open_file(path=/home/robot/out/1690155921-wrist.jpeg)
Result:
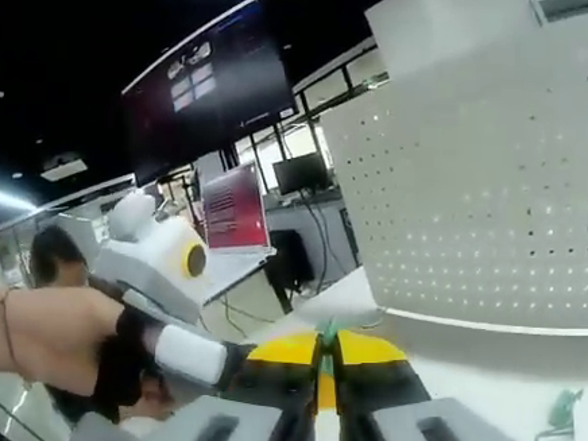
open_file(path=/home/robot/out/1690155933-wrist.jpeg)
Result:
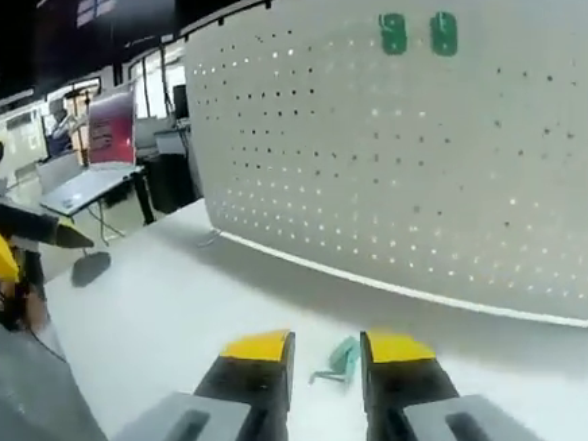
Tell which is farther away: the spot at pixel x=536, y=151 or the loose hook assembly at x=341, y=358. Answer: The loose hook assembly at x=341, y=358.
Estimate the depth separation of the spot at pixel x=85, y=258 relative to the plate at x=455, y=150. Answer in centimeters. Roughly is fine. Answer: 25 centimetres.
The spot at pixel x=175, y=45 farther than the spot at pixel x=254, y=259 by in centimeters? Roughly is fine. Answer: 409 centimetres.
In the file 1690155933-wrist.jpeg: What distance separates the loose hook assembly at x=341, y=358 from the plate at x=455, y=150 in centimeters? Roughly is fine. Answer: 24 centimetres.
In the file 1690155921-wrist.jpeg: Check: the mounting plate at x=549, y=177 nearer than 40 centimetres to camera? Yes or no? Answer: Yes.
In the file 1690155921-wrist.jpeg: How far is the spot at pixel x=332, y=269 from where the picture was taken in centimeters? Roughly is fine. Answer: 257 centimetres.
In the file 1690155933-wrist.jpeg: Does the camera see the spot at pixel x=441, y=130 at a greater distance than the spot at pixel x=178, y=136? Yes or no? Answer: No.
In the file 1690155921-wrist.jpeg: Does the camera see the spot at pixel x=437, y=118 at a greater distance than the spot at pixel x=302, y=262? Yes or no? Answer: No.
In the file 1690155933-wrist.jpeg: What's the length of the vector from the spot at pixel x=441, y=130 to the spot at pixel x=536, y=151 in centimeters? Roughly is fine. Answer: 10 centimetres.
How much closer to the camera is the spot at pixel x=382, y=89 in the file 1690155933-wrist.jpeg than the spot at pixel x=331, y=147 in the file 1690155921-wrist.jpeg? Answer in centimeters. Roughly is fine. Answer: 20 centimetres.
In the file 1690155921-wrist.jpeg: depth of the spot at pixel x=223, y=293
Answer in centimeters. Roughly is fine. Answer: 62 centimetres.
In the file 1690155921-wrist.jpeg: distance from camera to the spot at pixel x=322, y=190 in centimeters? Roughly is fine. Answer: 281 centimetres.
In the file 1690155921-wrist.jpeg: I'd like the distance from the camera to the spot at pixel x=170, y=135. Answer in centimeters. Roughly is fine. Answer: 75 centimetres.
